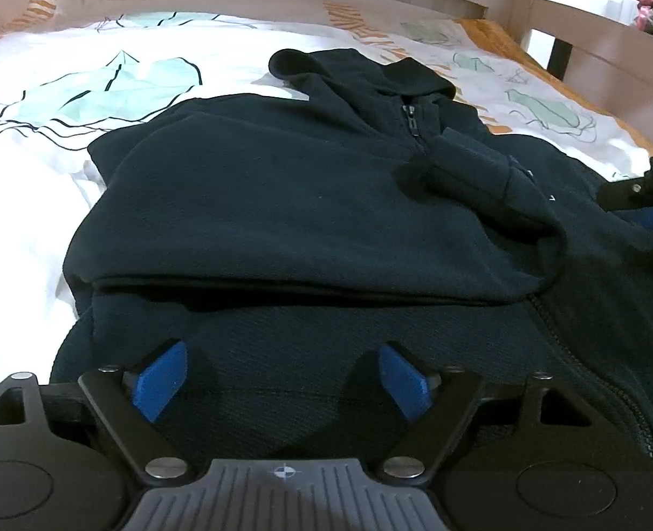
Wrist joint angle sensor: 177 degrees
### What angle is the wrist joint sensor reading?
177 degrees

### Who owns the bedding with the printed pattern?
I can't tell from the photo who owns it.

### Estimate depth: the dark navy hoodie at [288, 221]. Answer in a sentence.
The depth at the dark navy hoodie at [288, 221] is 17.1 cm.

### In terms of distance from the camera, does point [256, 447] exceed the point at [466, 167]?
no

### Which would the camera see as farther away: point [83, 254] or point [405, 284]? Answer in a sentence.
Comparing point [83, 254] with point [405, 284], the object at greater depth is point [405, 284].

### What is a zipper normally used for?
It is used to fasten and unfasten two edges of fabric.

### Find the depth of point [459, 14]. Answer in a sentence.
Point [459, 14] has a depth from the camera of 107.3 cm.

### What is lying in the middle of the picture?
It is a dark piece of clothing with a collar and a zip.

